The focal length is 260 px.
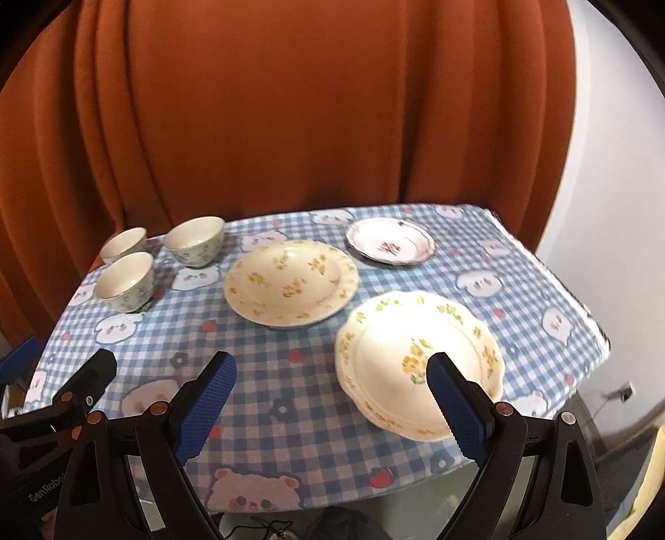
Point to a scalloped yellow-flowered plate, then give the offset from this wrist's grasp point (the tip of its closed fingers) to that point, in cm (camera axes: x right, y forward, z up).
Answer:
(407, 353), offset (9.8, 18.0, -5.1)

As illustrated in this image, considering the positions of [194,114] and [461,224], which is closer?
[194,114]

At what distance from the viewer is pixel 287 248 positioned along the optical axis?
0.451 metres

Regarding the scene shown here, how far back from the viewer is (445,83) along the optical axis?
0.431m

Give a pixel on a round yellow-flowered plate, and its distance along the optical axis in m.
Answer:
(291, 283), 0.413 m

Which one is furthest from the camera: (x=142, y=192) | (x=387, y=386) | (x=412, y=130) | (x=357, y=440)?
(x=412, y=130)

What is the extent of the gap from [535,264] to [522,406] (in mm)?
413

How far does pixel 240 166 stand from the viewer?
512 mm

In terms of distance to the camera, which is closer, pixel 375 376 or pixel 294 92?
pixel 375 376

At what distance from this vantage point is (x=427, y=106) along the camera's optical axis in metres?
0.484

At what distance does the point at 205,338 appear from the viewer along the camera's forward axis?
328 mm

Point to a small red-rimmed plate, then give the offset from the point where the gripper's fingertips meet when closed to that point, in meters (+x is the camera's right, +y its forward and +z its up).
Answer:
(391, 246), offset (0.122, 0.375, 0.115)

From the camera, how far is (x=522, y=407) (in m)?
0.239

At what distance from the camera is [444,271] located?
17.98 inches

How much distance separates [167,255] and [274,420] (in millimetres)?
449

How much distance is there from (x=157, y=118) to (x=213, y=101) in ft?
0.431

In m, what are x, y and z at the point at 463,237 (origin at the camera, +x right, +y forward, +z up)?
(0.327, 0.562, 0.117)

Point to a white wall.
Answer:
(615, 208)

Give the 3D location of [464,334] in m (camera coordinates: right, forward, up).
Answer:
(0.186, 0.315, -0.068)

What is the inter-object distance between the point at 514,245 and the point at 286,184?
2.007ft

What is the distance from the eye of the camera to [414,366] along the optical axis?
295 millimetres
